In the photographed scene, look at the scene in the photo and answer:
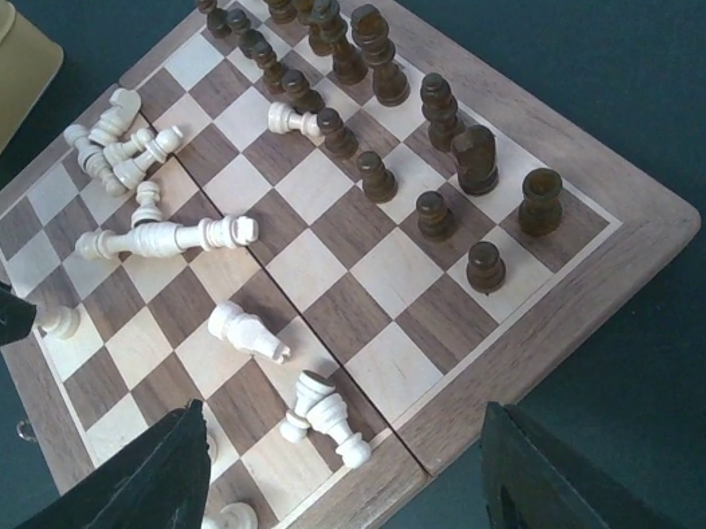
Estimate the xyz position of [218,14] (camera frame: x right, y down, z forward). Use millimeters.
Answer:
(-77, -144, 294)

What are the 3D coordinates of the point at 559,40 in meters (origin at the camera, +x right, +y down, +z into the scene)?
(0.105, -0.114, 0.268)

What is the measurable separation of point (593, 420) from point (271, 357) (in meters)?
0.131

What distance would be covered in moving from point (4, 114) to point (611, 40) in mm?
389

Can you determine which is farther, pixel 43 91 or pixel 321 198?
pixel 43 91

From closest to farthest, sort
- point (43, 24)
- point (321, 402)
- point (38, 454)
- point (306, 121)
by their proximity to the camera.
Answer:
point (321, 402), point (306, 121), point (38, 454), point (43, 24)

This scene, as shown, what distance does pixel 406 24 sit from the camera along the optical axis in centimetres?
27.0

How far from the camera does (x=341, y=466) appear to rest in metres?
0.209

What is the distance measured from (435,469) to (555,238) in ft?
0.334

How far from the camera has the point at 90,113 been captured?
31.6 centimetres

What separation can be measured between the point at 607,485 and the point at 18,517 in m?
0.312

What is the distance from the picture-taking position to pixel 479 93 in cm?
24.5

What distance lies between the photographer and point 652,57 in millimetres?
251

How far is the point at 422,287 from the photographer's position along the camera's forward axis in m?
0.223

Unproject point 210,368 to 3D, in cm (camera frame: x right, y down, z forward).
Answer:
(-6.6, 4.8, 23.9)

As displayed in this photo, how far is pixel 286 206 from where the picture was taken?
0.254 m

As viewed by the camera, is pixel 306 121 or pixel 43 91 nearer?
pixel 306 121

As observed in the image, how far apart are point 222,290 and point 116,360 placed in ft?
0.215

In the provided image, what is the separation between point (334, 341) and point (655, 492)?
0.133 m

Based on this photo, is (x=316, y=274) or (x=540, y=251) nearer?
(x=540, y=251)

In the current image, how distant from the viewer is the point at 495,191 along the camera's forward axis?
227 millimetres

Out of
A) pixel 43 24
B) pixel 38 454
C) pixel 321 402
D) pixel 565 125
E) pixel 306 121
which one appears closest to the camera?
pixel 321 402

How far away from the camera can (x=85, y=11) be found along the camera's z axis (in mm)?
393
